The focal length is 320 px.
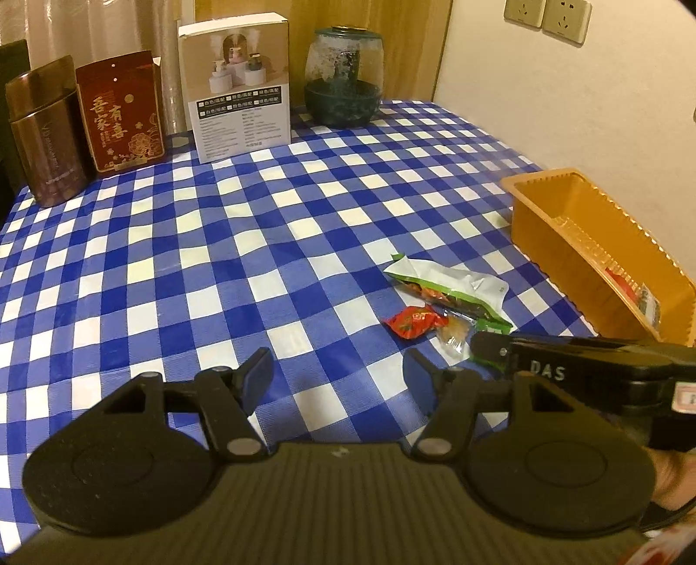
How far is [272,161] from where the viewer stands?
39.5 centimetres

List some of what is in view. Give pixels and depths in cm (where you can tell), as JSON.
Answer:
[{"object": "brown tin", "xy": [44, 131]}, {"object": "pouch", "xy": [448, 289], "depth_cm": 24.1}]

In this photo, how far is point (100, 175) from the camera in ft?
1.14

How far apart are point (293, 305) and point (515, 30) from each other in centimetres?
60.0

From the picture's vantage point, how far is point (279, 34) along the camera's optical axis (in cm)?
30.5

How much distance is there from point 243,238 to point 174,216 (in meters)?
0.09

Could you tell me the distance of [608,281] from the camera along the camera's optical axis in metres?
0.20

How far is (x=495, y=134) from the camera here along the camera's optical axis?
543mm

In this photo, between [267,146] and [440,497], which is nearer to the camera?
[440,497]

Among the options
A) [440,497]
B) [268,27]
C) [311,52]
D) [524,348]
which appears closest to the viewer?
[440,497]

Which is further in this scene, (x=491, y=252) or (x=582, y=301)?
(x=491, y=252)

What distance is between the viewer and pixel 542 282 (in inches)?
11.25

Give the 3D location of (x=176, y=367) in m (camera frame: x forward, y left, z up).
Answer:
(0.201, 0.114, -0.065)

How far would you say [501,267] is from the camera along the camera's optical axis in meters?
0.29

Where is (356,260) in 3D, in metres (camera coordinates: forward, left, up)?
(0.286, -0.015, 0.012)

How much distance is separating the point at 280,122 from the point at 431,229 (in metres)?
0.25

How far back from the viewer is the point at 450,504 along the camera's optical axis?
0.140 feet

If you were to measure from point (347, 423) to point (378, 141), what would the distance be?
401 mm
